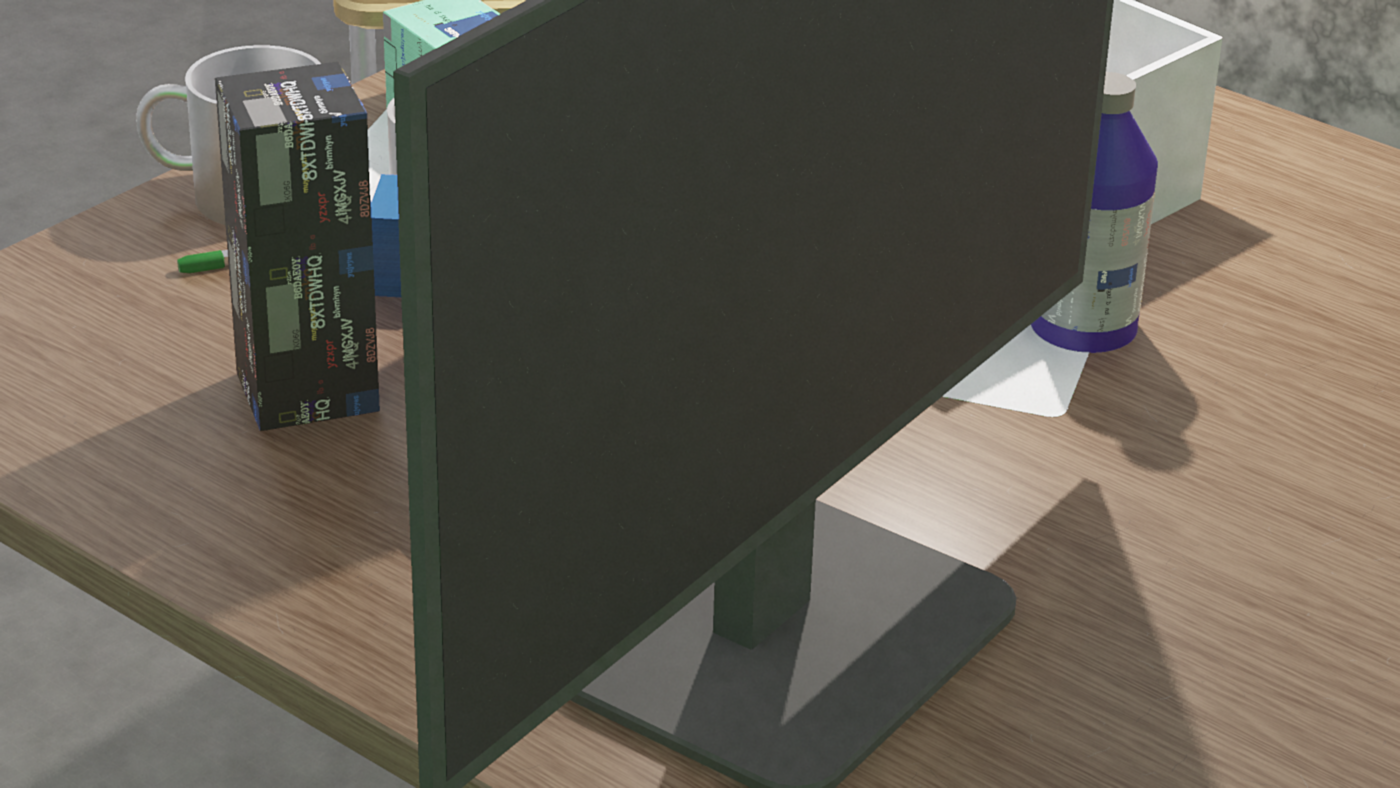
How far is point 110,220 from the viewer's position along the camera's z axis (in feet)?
6.21

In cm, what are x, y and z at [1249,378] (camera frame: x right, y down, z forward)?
(33.5, -0.9, 176.4)

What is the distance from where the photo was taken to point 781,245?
136.6 cm

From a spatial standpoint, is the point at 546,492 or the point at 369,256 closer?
the point at 546,492

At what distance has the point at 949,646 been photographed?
1515 millimetres

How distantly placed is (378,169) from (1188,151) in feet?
1.79

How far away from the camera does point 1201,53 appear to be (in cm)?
188.0

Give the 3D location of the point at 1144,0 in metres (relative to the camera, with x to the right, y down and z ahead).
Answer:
(0.340, -0.301, 2.207)

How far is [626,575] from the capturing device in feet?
4.43

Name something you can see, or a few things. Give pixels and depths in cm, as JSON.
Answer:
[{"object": "plug", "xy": [203, 261], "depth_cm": 183.5}]

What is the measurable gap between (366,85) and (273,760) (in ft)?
3.07

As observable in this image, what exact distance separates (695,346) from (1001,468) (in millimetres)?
392

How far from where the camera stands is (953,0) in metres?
1.43

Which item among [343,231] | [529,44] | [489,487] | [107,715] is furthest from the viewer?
[107,715]

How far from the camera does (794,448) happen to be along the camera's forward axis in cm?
144.8

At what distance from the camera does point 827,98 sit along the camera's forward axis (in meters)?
1.35

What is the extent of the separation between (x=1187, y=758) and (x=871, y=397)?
0.24 m
